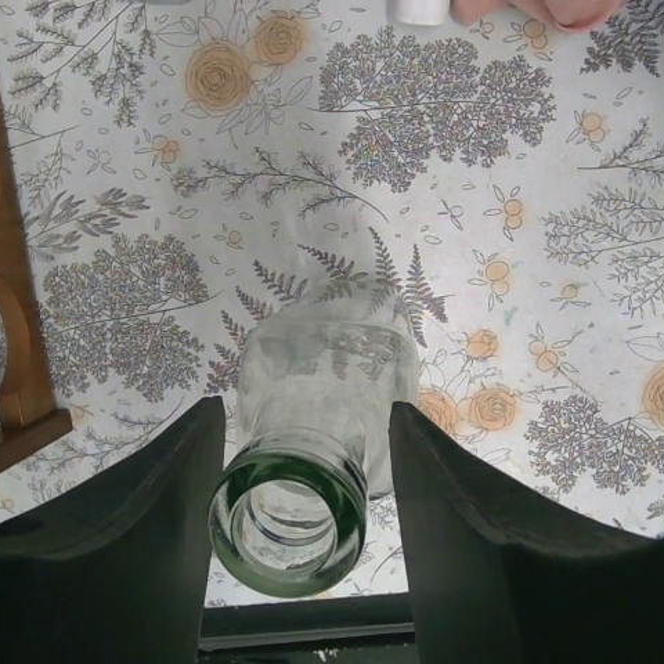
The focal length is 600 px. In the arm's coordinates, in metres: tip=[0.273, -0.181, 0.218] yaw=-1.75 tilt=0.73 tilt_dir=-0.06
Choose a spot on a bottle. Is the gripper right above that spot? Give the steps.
Bottle: pixel (264, 540)
Spot straight below the gripper: (309, 413)
Offset right in the picture: about -0.007 m
Offset up in the picture: about -0.023 m
Picture right, in the arm's axes = (cos(yaw), sin(yaw)) = (cos(-1.75), sin(-1.75)) = (-0.178, -0.984)
Picture up, in the arm's axes = (-sin(yaw), cos(yaw)) = (0.984, -0.178)
Move = offset right * picture right + offset up * picture up = -0.007 * (-0.178, -0.984) + (-0.023) * (0.984, -0.178) = (-0.021, 0.011) m
Target = tip + move = (0.273, -0.181) + (-0.021, 0.011) = (0.252, -0.170) m
Length of the move = sqrt((-0.021)^2 + 0.011^2) = 0.024 m
Lined up (within 0.02 m)? 0.024 >= 0.02, so no
